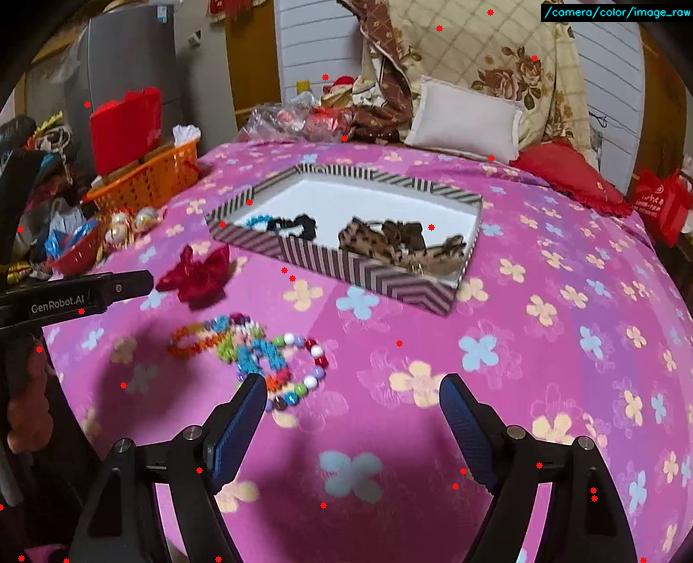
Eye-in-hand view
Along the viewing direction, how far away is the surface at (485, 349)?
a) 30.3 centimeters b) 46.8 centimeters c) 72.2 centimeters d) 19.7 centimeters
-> d)
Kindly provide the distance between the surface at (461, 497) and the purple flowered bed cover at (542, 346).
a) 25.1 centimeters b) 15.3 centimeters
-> b)
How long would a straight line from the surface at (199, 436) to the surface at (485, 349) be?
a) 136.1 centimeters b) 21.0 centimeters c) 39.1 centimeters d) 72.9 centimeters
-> b)
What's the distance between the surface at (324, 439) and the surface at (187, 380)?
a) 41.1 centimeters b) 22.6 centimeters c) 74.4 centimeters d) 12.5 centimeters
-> d)
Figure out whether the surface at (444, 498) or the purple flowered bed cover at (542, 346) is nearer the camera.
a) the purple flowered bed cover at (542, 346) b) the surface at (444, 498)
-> b)
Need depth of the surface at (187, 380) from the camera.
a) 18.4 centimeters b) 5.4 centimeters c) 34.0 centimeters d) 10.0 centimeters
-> a)
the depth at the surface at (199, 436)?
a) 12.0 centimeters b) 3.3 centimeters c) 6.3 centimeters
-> c)
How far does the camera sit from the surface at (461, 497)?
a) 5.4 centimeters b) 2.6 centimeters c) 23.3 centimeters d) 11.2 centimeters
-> d)
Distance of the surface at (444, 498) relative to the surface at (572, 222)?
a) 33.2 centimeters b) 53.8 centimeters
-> b)
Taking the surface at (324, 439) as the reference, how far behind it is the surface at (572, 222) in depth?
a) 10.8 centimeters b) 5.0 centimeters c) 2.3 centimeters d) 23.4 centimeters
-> d)
